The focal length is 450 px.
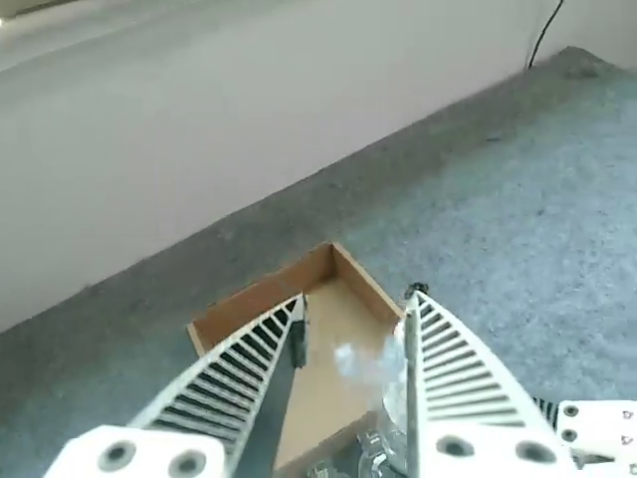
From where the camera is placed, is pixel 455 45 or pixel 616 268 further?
pixel 455 45

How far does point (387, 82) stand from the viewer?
0.546 metres

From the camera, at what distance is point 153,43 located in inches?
15.29

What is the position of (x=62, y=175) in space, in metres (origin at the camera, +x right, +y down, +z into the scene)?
(-0.236, -0.058, 0.415)

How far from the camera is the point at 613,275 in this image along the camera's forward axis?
0.397 metres

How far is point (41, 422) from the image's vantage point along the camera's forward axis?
1.279ft

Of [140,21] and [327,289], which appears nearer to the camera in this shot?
[140,21]

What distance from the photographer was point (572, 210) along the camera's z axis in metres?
0.457

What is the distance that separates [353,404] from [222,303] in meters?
0.141

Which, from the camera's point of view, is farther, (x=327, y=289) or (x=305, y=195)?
(x=305, y=195)

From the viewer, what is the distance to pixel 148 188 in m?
0.466

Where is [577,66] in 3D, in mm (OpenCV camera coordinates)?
(369, -245, 641)

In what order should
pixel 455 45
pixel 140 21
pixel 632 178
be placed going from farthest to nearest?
pixel 455 45 > pixel 632 178 > pixel 140 21

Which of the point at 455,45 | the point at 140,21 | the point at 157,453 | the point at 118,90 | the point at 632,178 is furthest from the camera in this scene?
the point at 455,45

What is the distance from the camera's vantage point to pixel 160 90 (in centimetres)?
41.6

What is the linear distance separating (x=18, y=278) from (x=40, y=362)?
0.087 m

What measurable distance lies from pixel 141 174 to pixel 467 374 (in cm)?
42.7

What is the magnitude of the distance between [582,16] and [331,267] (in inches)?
22.29

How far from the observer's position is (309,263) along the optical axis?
42.3cm

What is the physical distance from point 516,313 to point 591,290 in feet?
0.228

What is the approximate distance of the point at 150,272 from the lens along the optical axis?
49.6 cm

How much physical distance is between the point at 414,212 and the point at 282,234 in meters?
0.148

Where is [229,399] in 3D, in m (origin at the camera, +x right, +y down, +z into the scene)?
(-0.018, 0.033, 0.093)
